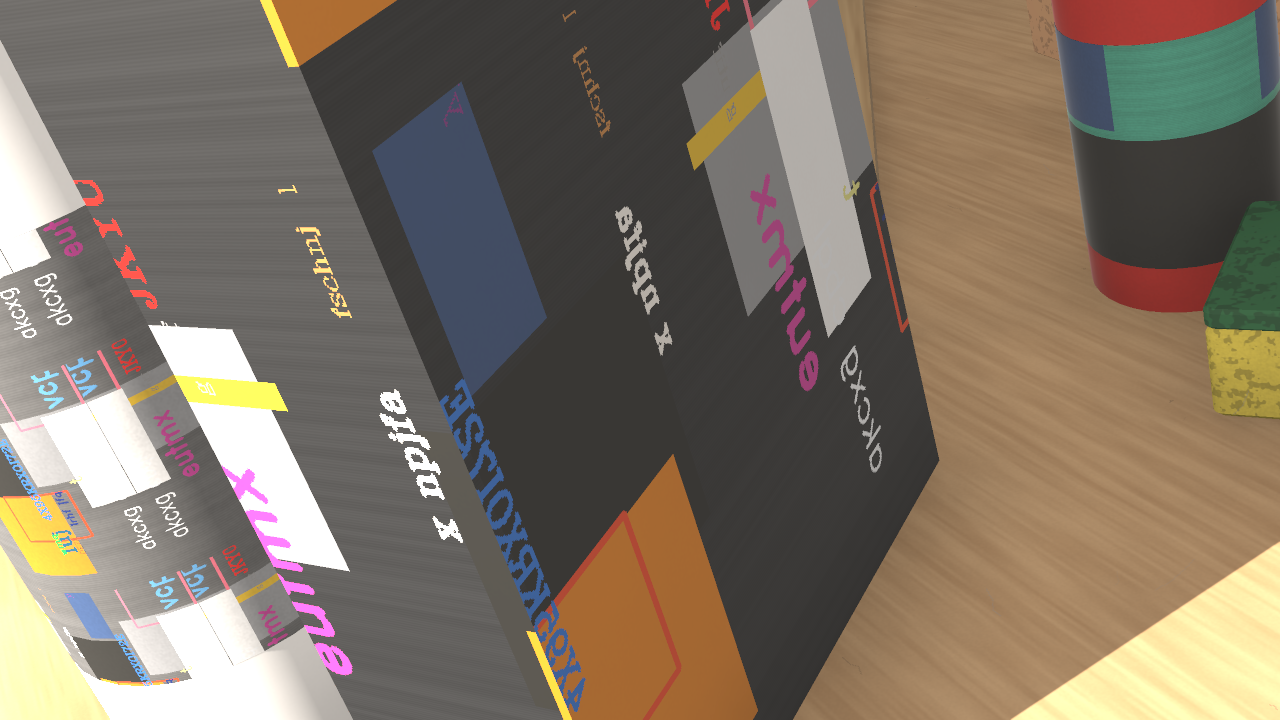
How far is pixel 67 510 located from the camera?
328 mm

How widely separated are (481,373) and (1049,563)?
180 millimetres

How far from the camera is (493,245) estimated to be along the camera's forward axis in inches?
9.61

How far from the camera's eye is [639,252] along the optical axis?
0.28 meters

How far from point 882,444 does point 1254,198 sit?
137mm

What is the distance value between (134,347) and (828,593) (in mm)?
167

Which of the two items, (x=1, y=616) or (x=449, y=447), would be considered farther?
(x=1, y=616)

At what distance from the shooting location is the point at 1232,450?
38.0 centimetres

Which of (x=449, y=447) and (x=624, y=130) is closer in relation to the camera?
(x=449, y=447)

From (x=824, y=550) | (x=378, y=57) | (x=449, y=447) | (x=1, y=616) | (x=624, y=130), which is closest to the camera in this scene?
(x=378, y=57)

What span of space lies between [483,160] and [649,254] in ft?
0.17

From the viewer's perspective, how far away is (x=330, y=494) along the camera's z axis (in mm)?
266

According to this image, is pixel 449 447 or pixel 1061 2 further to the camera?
pixel 1061 2

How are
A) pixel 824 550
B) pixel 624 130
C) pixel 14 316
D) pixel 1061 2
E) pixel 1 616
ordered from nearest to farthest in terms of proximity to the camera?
pixel 624 130 < pixel 14 316 < pixel 824 550 < pixel 1061 2 < pixel 1 616

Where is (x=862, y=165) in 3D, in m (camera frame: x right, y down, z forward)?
(0.053, -0.047, 0.359)

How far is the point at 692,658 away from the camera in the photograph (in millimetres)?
304

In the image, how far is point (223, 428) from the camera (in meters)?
0.27

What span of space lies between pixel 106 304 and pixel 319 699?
11.5 centimetres

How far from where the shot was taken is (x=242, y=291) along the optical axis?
9.59 inches

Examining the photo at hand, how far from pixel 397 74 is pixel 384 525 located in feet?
0.27

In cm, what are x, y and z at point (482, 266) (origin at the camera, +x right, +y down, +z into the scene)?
(-2.5, -1.5, 24.2)

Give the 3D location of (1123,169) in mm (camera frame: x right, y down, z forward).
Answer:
(136, -54, 422)

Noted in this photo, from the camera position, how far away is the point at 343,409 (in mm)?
249
